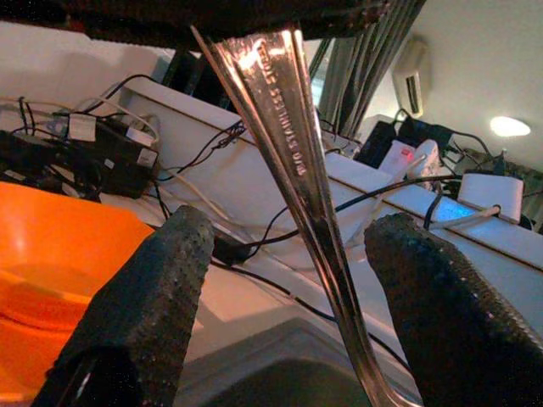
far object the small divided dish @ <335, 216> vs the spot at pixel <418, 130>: No small divided dish visible
pixel of the shiny spoon handle: <293, 162>
